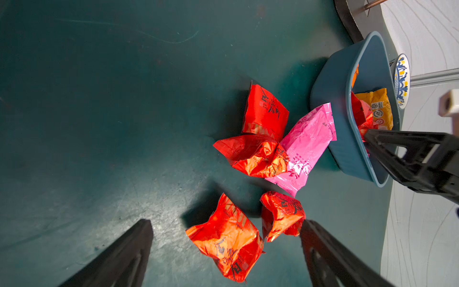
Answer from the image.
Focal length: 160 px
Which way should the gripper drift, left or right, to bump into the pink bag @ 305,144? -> Right
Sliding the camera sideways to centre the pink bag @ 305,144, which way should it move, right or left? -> Right
